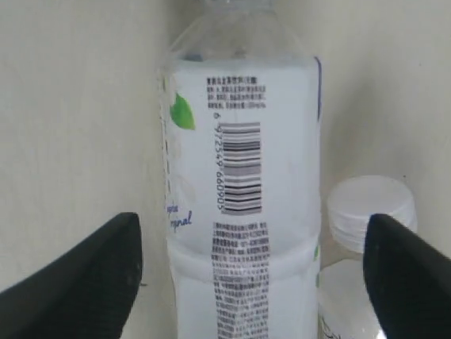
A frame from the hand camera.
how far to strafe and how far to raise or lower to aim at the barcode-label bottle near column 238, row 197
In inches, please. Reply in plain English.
Aligning the claw with the barcode-label bottle near column 238, row 197 in the end effector's frame takes 0.2 inches to the left and 0.3 inches up.
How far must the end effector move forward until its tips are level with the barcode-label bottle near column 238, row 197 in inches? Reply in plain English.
Depth-wise, along the approach, the barcode-label bottle near column 238, row 197 lies in front of the fingers by 0.6 inches.
